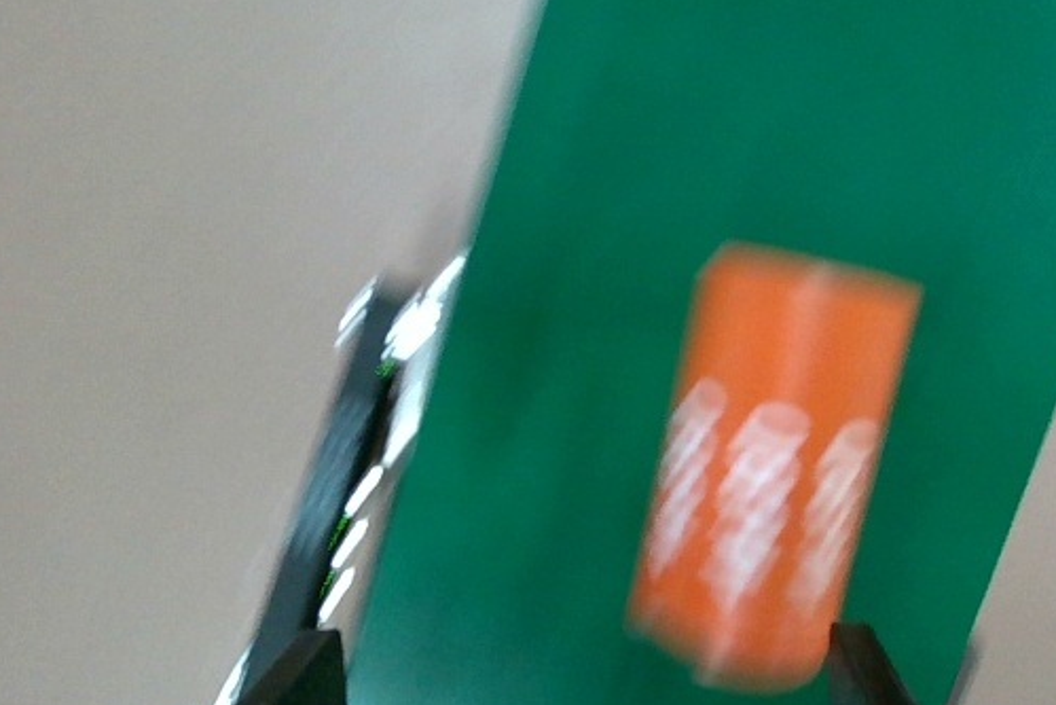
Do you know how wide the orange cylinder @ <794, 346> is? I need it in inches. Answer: ~2 inches
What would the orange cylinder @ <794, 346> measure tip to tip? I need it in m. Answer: ~0.11 metres
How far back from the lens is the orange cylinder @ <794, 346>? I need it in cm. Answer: ~17 centimetres
